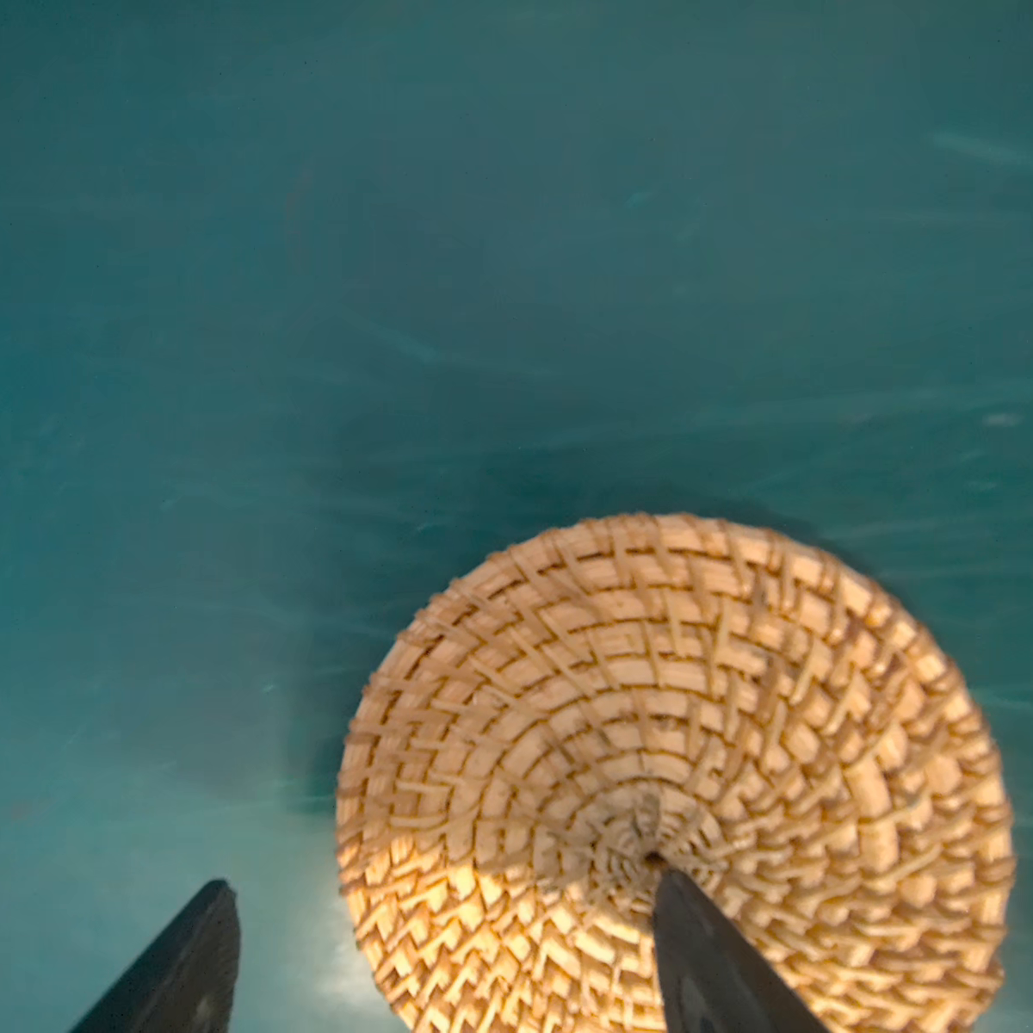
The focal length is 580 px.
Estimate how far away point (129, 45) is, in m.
0.096
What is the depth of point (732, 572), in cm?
8.9
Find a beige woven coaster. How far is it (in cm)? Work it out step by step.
Location: (661, 686)
Opposite edges: (340, 774), (1000, 774)
Apparent size = 1000 - 340 = 660 px
Physical size ~ 10.1 cm
Depth = focal length * physical size / apparent size = 580 * 10.1 / 660 = 8.9 cm
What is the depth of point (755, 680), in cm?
9.0
